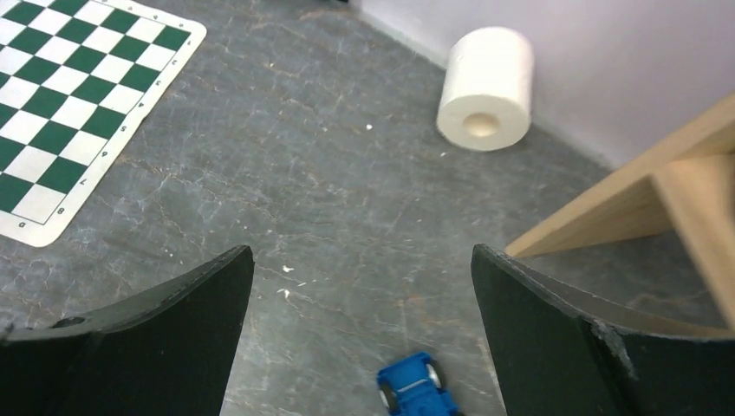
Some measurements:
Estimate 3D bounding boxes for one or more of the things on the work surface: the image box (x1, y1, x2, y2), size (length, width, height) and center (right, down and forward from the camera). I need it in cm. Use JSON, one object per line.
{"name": "white toilet paper roll", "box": [437, 27, 533, 151], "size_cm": [10.6, 9.7, 10.0], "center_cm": [13.4, -13.5, 44.7]}

